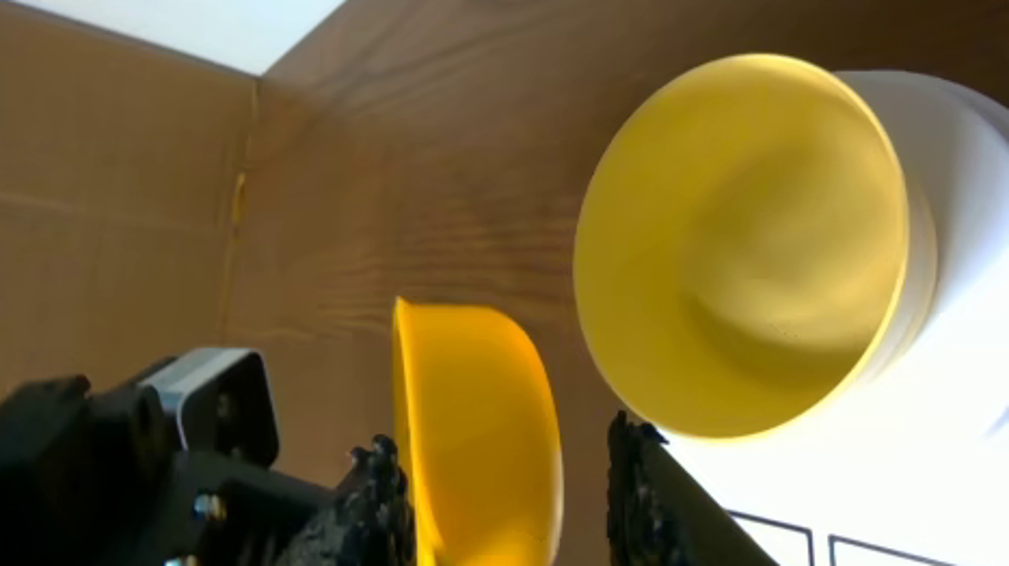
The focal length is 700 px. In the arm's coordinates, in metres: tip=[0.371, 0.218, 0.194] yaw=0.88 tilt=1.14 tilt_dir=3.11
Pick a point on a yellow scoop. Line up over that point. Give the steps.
Yellow scoop: at (478, 439)
Going straight down, the gripper lands at: (998, 518)
Gap right in the picture ~ -0.029 m
Gap up in the picture ~ 0.013 m
Picture right, in the arm's axes = (cos(yaw), sin(yaw)) = (cos(0.88), sin(0.88)) = (0.637, 0.771)
Picture up, in the arm's axes = (-sin(yaw), cos(yaw)) = (-0.771, 0.637)
Move = gap right * picture right + gap up * picture up = -0.029 * (0.637, 0.771) + 0.013 * (-0.771, 0.637) = (-0.028, -0.014) m
New position = tip + move = (0.371, 0.218) + (-0.028, -0.014) = (0.343, 0.204) m
Length of the move = sqrt((-0.028)**2 + (-0.014)**2) = 0.031 m
Lined up before moving (within 0.02 m)? 0.031 >= 0.02, so no
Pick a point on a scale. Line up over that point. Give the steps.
Scale: at (930, 500)
Going straight down, the gripper lands at: (998, 518)
Gap right in the picture ~ -0.016 m
Gap up in the picture ~ 0.006 m
Picture right, in the arm's axes = (cos(yaw), sin(yaw)) = (cos(0.88), sin(0.88)) = (0.637, 0.771)
Picture up, in the arm's axes = (-sin(yaw), cos(yaw)) = (-0.771, 0.637)
Move = gap right * picture right + gap up * picture up = -0.016 * (0.637, 0.771) + 0.006 * (-0.771, 0.637) = (-0.015, -0.009) m
New position = tip + move = (0.371, 0.218) + (-0.015, -0.009) = (0.356, 0.209) m
Length of the move = sqrt((-0.015)**2 + (-0.009)**2) = 0.017 m
Lined up before moving (within 0.02 m)? 0.017 < 0.02, so yes
